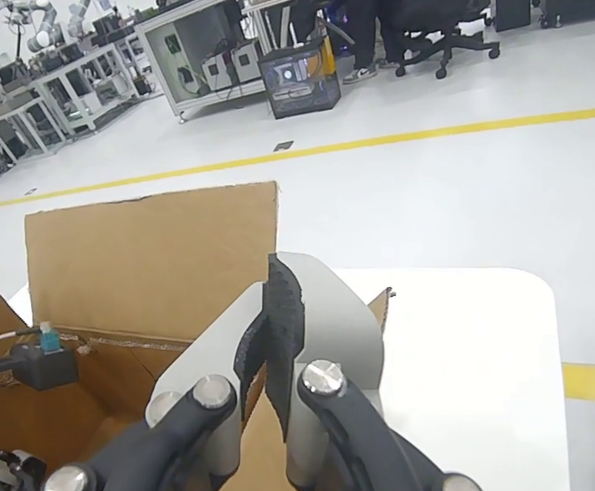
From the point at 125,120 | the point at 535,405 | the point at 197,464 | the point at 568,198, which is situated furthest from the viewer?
the point at 125,120

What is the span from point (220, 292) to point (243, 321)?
0.610 feet

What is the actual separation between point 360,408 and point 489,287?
0.439 metres

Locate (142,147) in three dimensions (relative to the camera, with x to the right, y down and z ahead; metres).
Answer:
(-1.368, -0.846, 3.500)

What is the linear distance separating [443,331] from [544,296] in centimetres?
11.2

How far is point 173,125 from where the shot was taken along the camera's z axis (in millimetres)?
3722

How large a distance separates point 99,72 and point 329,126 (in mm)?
3434

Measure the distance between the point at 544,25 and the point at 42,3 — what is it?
15.739 ft

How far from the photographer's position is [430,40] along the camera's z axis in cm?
289.5

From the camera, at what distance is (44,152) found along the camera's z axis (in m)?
4.477

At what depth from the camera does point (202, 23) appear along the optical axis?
135.89 inches

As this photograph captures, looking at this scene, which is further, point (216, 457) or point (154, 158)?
point (154, 158)

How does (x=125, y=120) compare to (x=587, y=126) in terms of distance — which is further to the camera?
(x=125, y=120)

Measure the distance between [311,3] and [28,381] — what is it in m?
3.196

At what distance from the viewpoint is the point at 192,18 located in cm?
339.2

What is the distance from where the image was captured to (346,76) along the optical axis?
3.188 metres

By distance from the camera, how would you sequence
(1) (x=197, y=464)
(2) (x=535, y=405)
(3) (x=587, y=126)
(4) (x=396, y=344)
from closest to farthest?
(1) (x=197, y=464) → (2) (x=535, y=405) → (4) (x=396, y=344) → (3) (x=587, y=126)

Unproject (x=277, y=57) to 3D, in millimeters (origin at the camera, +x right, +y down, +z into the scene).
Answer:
(-152, -1262, 2803)

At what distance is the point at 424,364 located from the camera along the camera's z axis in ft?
1.344

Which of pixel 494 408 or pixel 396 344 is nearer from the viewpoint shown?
pixel 494 408

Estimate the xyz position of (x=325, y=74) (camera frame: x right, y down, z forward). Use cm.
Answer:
(16.7, -113.0, 278.2)

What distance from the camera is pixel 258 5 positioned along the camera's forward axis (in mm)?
2785

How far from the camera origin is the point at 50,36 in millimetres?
4262
